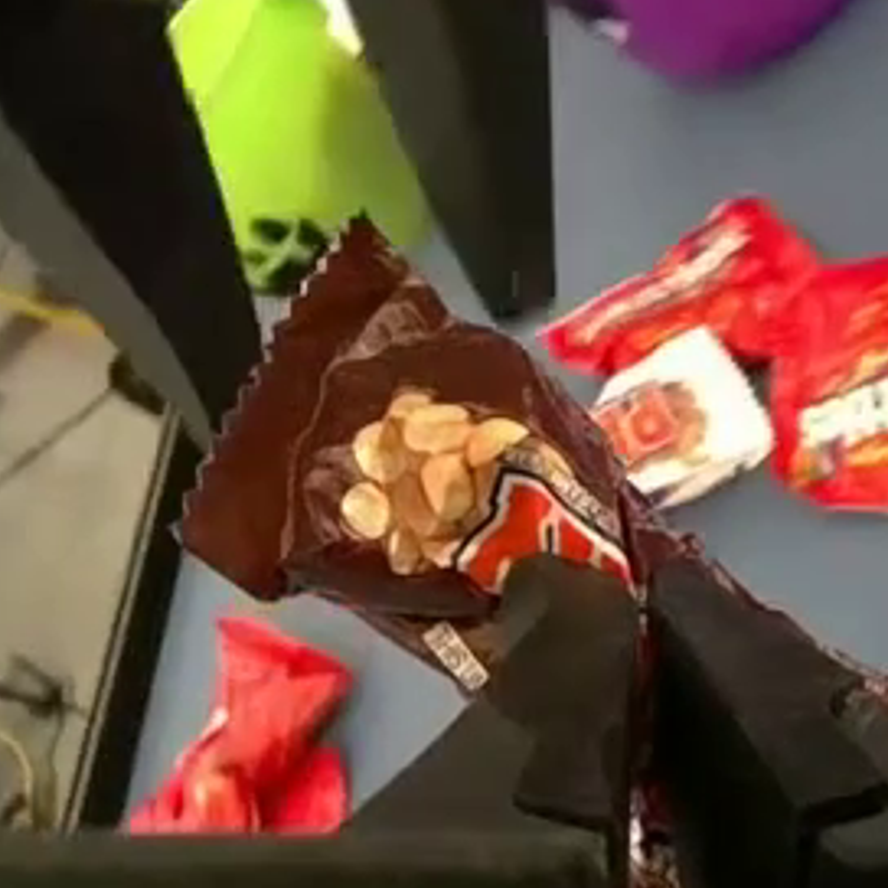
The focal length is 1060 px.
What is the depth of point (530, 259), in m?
0.120
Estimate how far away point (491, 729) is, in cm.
6.8
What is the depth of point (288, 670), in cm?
36.0
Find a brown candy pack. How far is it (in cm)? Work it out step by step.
Location: (412, 465)
Opposite edges: (342, 598), (530, 356)
Apparent size = √((530 - 342)² + (598 - 356)²) = 306 px
Real size ≈ 3.0 cm
Distance from the camera = focal length · real size / apparent size = 1060 · 3.0 / 306 = 10.4 cm
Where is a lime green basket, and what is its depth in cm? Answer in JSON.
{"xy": [311, 168], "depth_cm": 44.5}
